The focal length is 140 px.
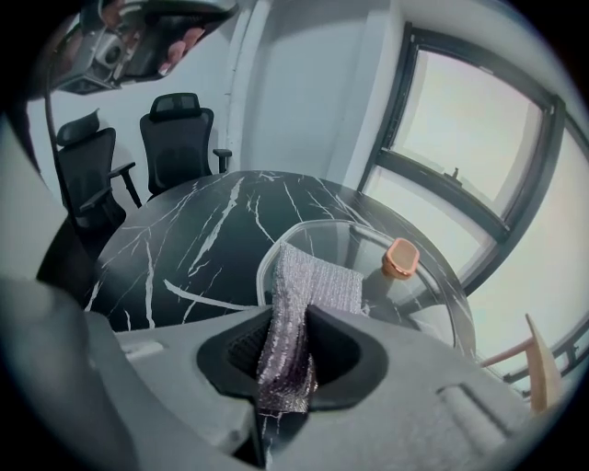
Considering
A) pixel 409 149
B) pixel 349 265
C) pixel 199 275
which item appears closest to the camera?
pixel 199 275

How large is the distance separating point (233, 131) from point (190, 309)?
93.1 cm

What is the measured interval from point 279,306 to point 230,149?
0.94 metres

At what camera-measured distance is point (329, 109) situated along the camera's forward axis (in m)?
0.48

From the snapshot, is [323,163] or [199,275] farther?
[323,163]

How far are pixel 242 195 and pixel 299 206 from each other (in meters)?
0.14

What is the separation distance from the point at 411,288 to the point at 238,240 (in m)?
0.29

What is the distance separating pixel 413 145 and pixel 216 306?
1.03 meters

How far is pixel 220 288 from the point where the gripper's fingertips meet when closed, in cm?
8.4

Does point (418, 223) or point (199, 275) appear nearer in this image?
point (199, 275)

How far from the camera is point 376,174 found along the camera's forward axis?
73.5cm

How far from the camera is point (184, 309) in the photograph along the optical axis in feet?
0.35

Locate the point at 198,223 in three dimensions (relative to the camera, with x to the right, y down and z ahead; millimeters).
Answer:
(-173, -23, 214)

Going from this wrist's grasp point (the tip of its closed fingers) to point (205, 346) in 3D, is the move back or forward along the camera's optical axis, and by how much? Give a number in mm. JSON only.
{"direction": "back", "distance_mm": 62}

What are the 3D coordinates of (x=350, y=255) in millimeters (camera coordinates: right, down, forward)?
(89, 32, 221)

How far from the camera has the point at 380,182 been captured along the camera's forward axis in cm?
75.2

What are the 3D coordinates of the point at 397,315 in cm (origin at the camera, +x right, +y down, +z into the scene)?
(13.1, 10.3, 14.2)

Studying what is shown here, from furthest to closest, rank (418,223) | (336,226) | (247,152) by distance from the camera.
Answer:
(247,152)
(418,223)
(336,226)

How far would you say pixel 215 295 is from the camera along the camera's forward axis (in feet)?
0.42

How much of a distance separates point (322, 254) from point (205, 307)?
16.9cm

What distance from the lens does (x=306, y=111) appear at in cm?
55.1

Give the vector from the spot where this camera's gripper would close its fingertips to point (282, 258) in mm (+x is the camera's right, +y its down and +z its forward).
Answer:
(-6, -32, 19)

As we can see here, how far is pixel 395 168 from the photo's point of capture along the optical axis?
2.047 ft

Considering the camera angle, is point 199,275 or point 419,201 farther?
point 419,201

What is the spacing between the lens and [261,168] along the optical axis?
0.94 meters

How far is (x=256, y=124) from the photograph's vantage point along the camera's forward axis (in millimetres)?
797

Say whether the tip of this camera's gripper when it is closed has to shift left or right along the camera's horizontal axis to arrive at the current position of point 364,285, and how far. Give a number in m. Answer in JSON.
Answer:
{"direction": "right", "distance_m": 0.102}
